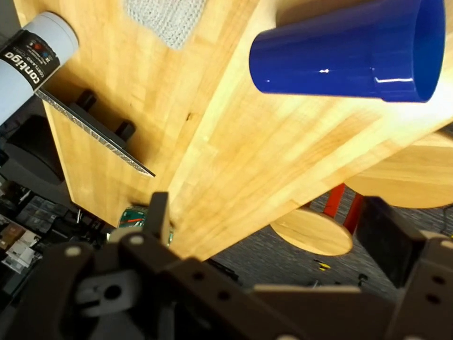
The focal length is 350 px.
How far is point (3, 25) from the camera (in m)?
2.73
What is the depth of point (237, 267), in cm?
455.0
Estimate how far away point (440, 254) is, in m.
0.11
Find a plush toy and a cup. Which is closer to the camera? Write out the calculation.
Plush toy: at (170, 19), depth ≈ 39.5 cm
Cup: at (333, 56), depth ≈ 27.6 cm
Comparison: 27.6 < 39.5
Closer: cup
